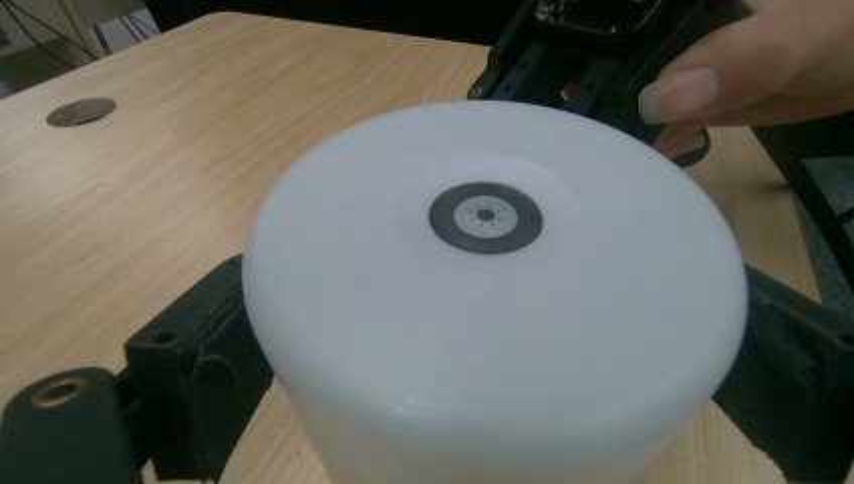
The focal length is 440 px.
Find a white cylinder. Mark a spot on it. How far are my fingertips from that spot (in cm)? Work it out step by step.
Where the fingertips would meet: at (464, 271), depth ~ 11.4 cm
White cylinder: at (496, 293), depth ~ 6.0 cm
Ahead = object depth - fingertip depth = 6.0 - 11.4 = -5.4 cm
Right of the fingertips ~ 0.0 cm
Down from the fingertips ~ 0.0 cm
Distance = sqrt(ahead**2 + right**2 + down**2) = sqrt((-5.4)**2 + 0.0**2 + 0.0**2) = 5.4 cm
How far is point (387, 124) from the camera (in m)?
0.09
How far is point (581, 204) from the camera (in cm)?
7.2
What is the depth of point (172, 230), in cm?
25.2
